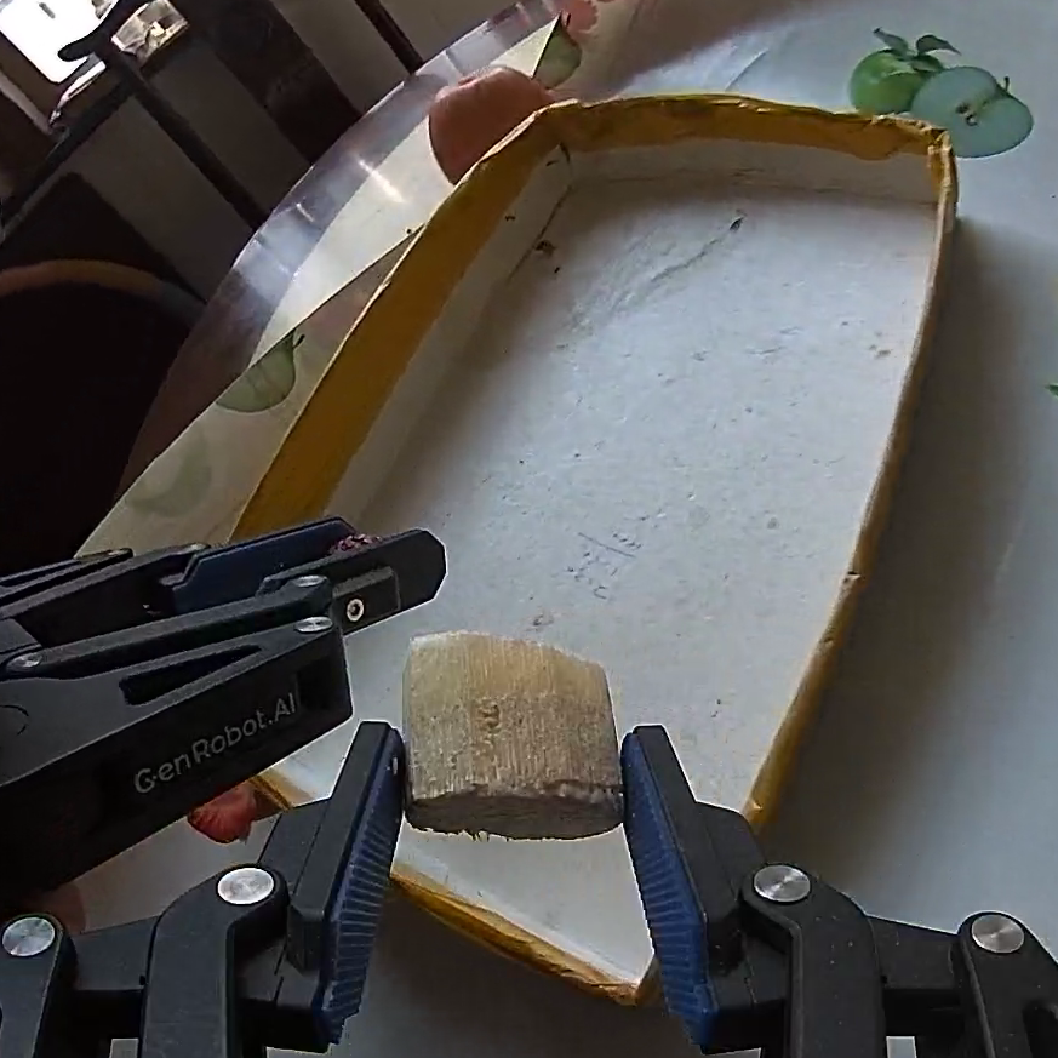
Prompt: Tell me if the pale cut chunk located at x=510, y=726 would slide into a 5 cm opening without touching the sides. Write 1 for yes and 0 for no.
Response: 1

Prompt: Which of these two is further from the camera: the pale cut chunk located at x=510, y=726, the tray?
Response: The tray

